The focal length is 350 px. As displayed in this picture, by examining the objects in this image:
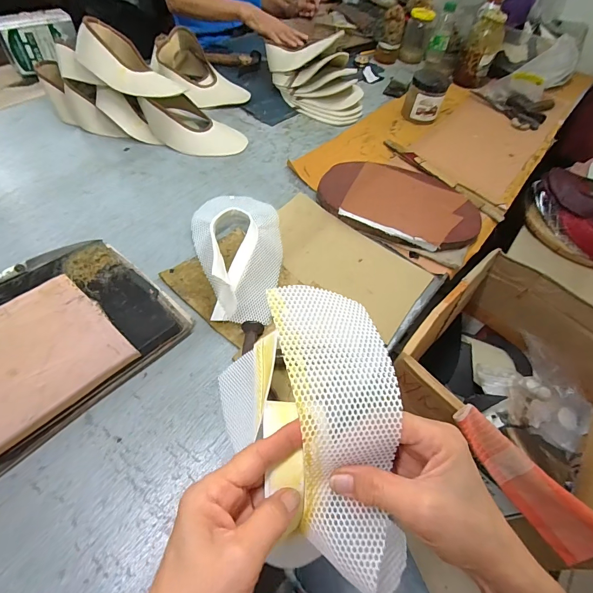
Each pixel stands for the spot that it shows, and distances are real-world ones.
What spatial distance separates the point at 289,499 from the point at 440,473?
0.338 ft

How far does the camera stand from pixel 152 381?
45.0 centimetres

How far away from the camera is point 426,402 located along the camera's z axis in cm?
48.5

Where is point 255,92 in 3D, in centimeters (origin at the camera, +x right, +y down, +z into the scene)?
(-10.8, -54.2, 93.9)

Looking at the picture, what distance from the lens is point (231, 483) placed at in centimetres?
22.8

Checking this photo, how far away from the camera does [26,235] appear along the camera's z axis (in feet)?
1.89

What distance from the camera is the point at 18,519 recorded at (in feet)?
1.18

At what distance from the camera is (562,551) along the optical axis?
0.40 m

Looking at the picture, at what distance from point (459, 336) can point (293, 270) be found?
0.40 metres

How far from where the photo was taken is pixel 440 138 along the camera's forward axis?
90.7 cm

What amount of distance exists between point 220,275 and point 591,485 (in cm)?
63.3

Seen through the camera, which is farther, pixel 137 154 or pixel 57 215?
pixel 137 154

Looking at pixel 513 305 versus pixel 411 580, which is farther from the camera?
pixel 513 305

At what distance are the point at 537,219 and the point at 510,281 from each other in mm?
569

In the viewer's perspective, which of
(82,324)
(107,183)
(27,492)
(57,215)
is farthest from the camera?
(107,183)

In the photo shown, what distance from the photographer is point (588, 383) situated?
26.37 inches

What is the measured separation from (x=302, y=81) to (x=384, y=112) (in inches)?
9.06

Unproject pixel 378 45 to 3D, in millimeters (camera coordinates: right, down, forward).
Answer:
(264, -809, 1141)

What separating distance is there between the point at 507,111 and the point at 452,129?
0.23 metres

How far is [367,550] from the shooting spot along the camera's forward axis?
23.8 centimetres

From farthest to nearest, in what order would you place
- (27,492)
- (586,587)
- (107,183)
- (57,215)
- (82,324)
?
1. (586,587)
2. (107,183)
3. (57,215)
4. (82,324)
5. (27,492)

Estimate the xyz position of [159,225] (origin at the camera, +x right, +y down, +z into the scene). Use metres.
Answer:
(-0.237, -0.123, 0.613)

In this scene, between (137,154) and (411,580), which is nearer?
(411,580)
